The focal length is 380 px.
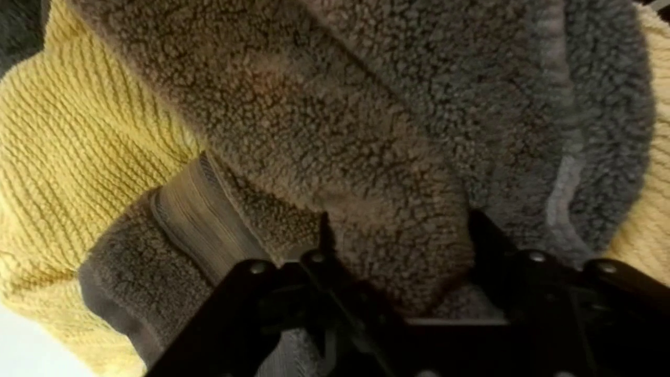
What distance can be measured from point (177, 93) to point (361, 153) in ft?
0.249

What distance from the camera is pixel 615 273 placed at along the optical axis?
11.3cm

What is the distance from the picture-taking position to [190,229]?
19.2 centimetres

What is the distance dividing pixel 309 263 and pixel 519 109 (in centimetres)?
9.2

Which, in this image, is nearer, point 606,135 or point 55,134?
point 606,135

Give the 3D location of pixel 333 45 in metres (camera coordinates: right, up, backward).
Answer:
(-0.001, 0.054, -0.144)

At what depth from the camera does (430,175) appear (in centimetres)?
14.1

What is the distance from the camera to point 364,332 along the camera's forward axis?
8.4 centimetres

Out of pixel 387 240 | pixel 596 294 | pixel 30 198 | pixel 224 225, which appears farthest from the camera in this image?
pixel 30 198

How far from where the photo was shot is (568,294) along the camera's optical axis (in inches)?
3.82

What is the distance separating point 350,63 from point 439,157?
49 millimetres

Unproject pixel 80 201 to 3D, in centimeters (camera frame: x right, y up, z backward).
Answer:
(-15.1, -0.6, -22.8)

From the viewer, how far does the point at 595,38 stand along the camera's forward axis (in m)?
0.128

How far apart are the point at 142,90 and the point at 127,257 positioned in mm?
87

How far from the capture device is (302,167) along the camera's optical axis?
0.148 metres

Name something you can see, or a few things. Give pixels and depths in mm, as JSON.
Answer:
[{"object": "brown cloth", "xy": [293, 121], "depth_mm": 147}, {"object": "yellow towel", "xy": [89, 131], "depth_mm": 212}]

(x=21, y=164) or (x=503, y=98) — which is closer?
(x=503, y=98)

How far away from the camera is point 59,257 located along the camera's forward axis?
24.3 cm
